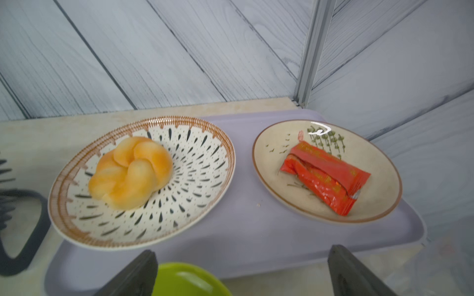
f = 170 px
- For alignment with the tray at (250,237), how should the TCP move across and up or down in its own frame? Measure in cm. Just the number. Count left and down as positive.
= -1.5, 5.7
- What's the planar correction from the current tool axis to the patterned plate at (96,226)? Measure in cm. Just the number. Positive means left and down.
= 13.6, 4.0
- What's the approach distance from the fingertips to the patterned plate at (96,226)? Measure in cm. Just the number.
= 5.3
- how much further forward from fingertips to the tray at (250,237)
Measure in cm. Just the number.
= 5.6
